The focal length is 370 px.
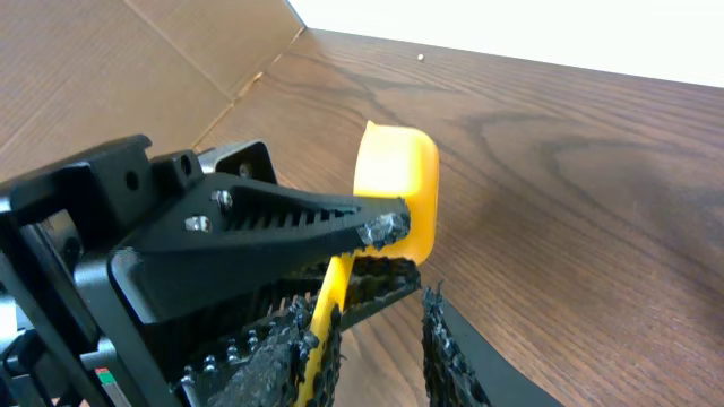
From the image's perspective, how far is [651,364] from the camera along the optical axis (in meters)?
0.223

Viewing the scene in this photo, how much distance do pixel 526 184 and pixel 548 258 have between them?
7.3 centimetres

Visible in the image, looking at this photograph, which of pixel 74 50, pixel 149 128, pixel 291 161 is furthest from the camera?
pixel 149 128

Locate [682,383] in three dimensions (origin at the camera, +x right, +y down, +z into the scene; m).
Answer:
(0.189, 0.106, 0.212)

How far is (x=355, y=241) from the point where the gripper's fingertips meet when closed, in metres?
0.026

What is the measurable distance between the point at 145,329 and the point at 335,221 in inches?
2.26

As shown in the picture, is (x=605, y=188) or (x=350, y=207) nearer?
(x=350, y=207)

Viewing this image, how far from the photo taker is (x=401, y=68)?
1.714 ft

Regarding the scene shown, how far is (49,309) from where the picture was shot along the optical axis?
0.296ft

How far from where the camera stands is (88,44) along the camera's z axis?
588 millimetres

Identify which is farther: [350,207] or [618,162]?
[618,162]

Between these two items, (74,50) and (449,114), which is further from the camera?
(74,50)

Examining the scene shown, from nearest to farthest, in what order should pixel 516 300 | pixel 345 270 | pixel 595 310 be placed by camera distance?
pixel 345 270, pixel 595 310, pixel 516 300

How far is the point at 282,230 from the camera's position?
0.105m

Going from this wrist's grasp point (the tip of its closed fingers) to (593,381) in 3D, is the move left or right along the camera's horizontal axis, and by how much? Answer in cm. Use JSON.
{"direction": "right", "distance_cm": 15.1}

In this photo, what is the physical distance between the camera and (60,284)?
0.301ft

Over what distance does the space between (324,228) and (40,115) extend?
2.349ft

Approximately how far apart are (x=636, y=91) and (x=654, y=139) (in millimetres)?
57

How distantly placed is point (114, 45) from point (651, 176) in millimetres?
753

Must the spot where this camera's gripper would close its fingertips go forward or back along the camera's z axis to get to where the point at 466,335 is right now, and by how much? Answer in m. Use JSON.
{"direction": "back", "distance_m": 0.018}

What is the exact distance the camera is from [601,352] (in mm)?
239

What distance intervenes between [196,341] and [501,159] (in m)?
0.319

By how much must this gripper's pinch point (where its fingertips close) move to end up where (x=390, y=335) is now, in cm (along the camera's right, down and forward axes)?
(2.8, 8.2, 22.6)

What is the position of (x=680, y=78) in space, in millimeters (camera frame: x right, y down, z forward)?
(268, -103, 303)

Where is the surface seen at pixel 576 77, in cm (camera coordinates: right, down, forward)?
(21.6, -12.3, 36.1)

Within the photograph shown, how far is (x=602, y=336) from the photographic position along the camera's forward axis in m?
0.243

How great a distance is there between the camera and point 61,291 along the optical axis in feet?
0.303
